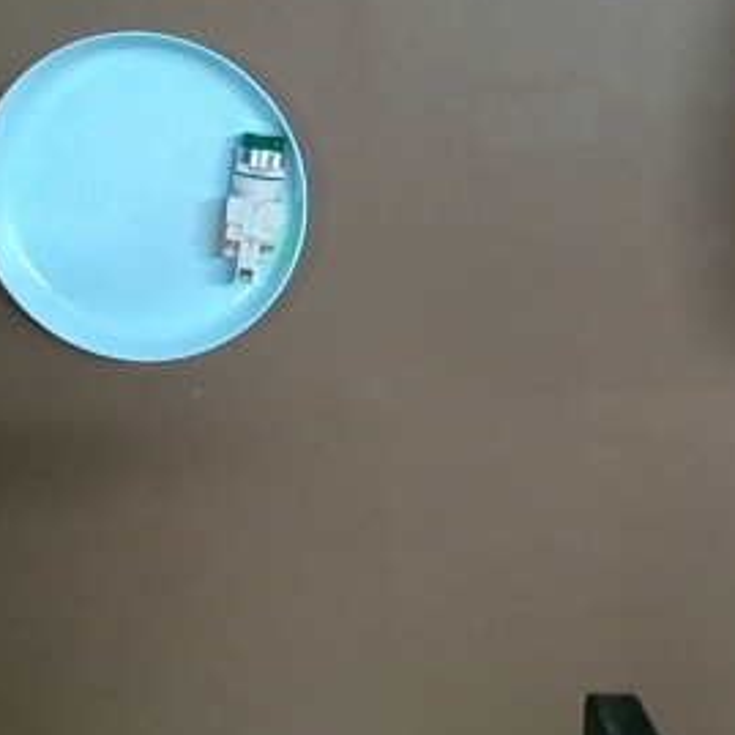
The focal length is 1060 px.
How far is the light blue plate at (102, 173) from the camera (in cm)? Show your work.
Actual size ≈ 18.3 cm
Opposite edges: (140, 34), (140, 359)
Apparent size = 359 - 34 = 325 px
Distance from the camera = focal length × actual size / apparent size = 1060 × 18.3 / 325 = 59.7 cm
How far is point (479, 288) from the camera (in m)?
0.625
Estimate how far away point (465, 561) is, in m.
0.671
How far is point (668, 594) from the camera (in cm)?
68.2
